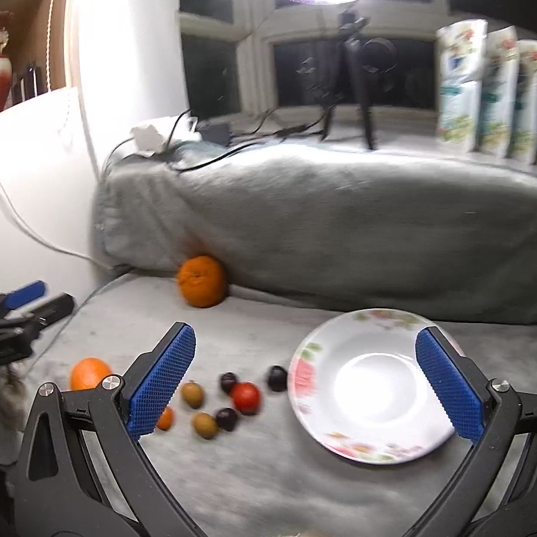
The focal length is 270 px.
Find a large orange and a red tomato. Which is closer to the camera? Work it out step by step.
Large orange: pixel (202, 279), depth ≈ 35.2 cm
Red tomato: pixel (245, 394), depth ≈ 23.0 cm
Comparison: 23.0 < 35.2
Closer to the camera: red tomato
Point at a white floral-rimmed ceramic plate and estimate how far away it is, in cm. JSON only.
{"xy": [360, 393], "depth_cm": 24.0}
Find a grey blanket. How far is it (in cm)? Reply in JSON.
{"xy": [444, 238], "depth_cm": 25.2}
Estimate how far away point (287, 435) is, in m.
0.211
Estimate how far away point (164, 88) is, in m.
0.493
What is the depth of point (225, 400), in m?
0.247
